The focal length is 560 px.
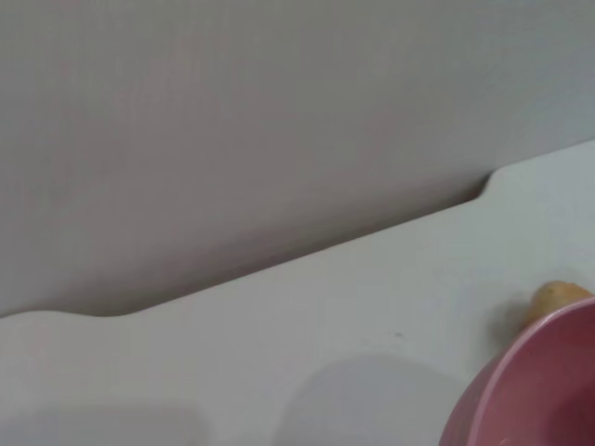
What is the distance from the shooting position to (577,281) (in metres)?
0.43

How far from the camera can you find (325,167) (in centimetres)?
37.9

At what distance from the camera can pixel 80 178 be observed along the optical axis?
0.28 meters

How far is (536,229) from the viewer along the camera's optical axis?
18.45 inches

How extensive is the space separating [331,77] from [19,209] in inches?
6.94

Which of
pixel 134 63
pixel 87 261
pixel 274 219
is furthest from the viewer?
pixel 274 219

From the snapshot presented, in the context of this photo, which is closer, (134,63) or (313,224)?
(134,63)

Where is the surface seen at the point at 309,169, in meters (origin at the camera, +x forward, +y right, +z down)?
(0.371, 0.012, -0.037)

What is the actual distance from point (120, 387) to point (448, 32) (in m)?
0.28

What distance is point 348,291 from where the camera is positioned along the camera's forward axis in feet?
1.26

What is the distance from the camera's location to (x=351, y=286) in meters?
0.39

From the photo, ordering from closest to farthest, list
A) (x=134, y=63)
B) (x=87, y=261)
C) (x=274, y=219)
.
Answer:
(x=134, y=63)
(x=87, y=261)
(x=274, y=219)

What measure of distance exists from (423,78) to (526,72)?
0.362ft

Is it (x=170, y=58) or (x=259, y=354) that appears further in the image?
(x=259, y=354)

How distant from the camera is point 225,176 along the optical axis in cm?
33.3

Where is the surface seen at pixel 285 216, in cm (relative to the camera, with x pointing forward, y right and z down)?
(39.6, -0.4, -0.7)

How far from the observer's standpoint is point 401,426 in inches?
12.68

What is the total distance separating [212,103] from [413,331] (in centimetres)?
19.7

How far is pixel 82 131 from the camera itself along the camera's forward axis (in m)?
0.26

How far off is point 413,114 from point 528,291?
15.6 cm

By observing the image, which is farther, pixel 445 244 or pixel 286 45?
pixel 445 244

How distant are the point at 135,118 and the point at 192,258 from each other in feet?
0.42

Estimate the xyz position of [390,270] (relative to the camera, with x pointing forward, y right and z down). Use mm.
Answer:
(406, 71, 33)
